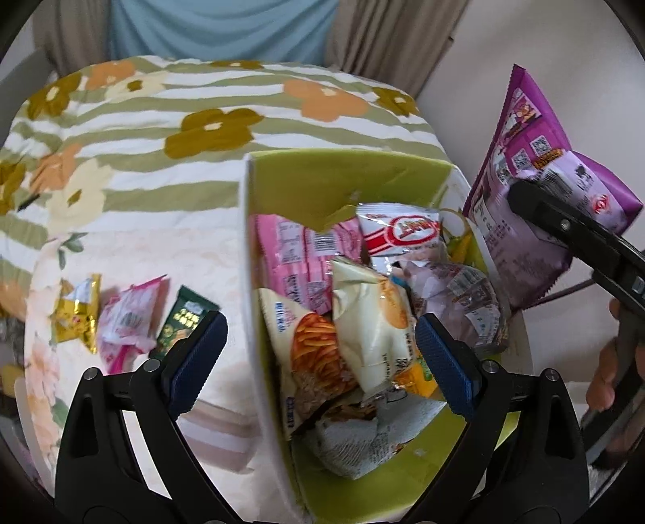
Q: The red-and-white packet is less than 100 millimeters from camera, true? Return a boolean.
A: False
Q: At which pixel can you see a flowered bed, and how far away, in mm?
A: 201,120, 591 millimeters
